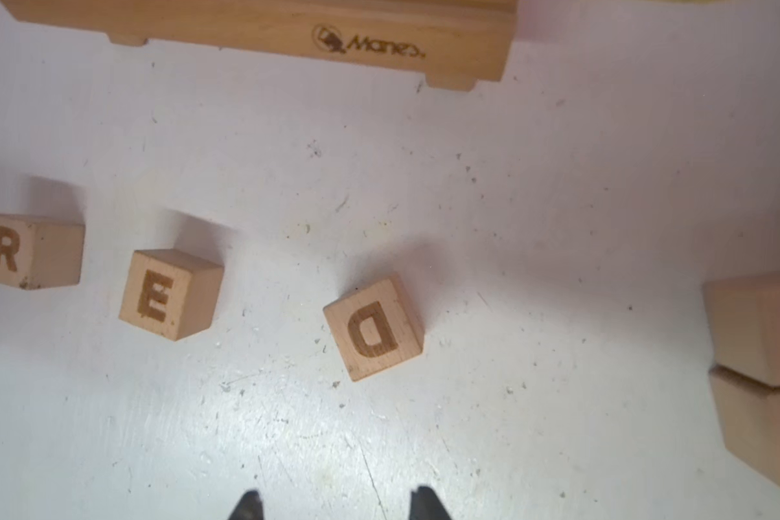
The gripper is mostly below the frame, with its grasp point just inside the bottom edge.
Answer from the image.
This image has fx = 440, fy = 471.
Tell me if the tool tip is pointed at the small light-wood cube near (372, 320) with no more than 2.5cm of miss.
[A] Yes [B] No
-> [A] Yes
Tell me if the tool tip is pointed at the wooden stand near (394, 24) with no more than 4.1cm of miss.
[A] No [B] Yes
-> [A] No
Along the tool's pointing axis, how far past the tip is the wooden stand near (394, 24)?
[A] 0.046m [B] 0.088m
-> [B] 0.088m
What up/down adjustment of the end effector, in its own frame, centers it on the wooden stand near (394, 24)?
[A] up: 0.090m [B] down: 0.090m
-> [A] up: 0.090m
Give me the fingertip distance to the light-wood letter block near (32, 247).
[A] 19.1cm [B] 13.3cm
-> [A] 19.1cm
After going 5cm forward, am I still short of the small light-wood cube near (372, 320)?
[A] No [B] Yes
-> [B] Yes
